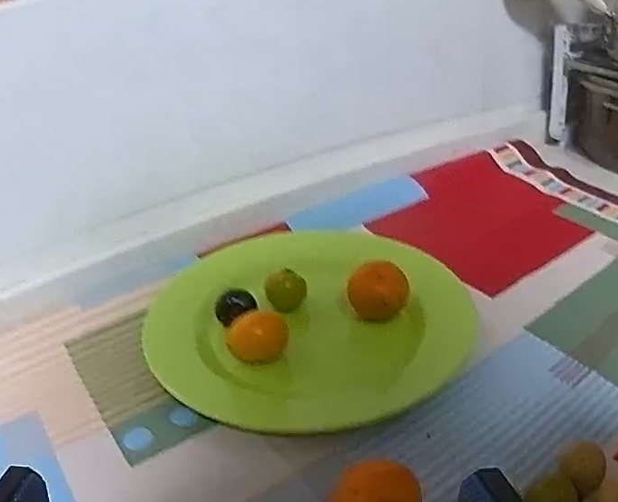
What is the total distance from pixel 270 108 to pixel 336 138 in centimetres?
8.2

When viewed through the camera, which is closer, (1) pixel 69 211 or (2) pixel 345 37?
(1) pixel 69 211

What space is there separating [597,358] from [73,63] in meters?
0.410

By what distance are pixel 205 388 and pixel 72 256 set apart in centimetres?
17.1

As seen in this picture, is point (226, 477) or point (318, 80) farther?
point (318, 80)

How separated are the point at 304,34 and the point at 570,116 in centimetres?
41.9

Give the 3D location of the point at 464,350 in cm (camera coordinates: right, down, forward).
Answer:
(9.4, 5.8, 32.2)

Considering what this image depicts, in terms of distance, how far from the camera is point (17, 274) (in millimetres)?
378

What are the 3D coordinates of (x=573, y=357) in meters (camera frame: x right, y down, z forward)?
(0.178, 0.065, 0.337)

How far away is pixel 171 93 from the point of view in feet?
1.335

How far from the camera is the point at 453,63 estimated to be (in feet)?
1.905

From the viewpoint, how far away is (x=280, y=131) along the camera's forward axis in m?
0.482

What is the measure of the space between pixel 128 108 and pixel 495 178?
389 mm

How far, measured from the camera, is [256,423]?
0.279 m

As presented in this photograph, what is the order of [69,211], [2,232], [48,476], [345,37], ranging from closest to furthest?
[48,476] < [2,232] < [69,211] < [345,37]

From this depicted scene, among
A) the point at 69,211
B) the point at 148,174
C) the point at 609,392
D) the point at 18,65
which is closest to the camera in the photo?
the point at 609,392

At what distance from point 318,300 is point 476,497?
0.999 feet

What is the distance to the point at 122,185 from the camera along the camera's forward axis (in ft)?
1.346

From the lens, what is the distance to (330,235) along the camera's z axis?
45.7 cm

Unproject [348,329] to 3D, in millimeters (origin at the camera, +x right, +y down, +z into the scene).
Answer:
(26, 52, 369)

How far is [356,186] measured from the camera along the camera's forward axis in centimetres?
53.4

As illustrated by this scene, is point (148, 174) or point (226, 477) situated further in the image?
point (148, 174)

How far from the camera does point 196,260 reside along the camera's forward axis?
44.5 centimetres
